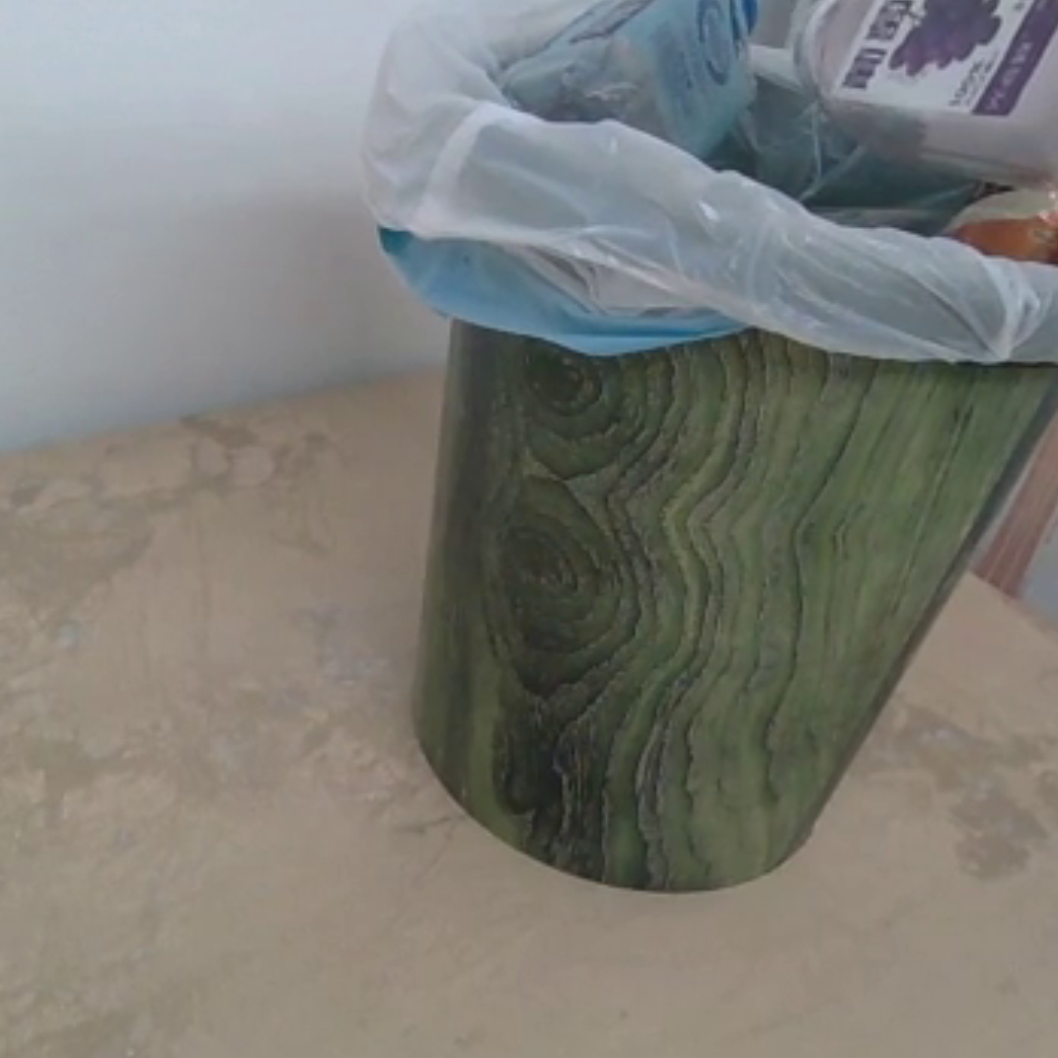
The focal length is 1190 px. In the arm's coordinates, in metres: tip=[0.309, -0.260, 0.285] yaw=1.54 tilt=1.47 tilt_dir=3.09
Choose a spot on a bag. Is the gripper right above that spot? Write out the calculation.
Bag: pixel (579, 235)
Going straight down, the gripper lands: below the picture
Offset right in the picture ≈ 0.017 m
Offset up in the picture ≈ 0.236 m
Picture right, in the arm's axes = (cos(yaw), sin(yaw)) = (cos(1.54), sin(1.54)) = (0.031, 1.000)
Picture up, in the arm's axes = (-sin(yaw), cos(yaw)) = (-1.000, 0.031)
Move = offset right * picture right + offset up * picture up = 0.017 * (0.031, 1.000) + 0.236 * (-1.000, 0.031) = (-0.235, 0.024) m
Goal = tip + move = (0.309, -0.260) + (-0.235, 0.024) = (0.074, -0.236) m
Distance to move = sqrt((-0.235)^2 + 0.024^2) = 0.236 m
Lined up (within 0.02 m)? 0.236 >= 0.02, so no
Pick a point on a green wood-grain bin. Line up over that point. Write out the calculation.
Green wood-grain bin: pixel (700, 548)
Going straight down, the gripper lands: below the picture
Offset right in the picture ≈ 0.076 m
Offset up in the picture ≈ 0.249 m
Picture right, in the arm's axes = (cos(yaw), sin(yaw)) = (cos(1.54), sin(1.54)) = (0.031, 1.000)
Picture up, in the arm's axes = (-sin(yaw), cos(yaw)) = (-1.000, 0.031)
Move = offset right * picture right + offset up * picture up = 0.076 * (0.031, 1.000) + 0.249 * (-1.000, 0.031) = (-0.247, 0.084) m
Goal = tip + move = (0.309, -0.260) + (-0.247, 0.084) = (0.062, -0.176) m
Distance to move = sqrt((-0.247)^2 + 0.084^2) = 0.261 m
Lined up already (within 0.02 m)? 0.261 >= 0.02, so no
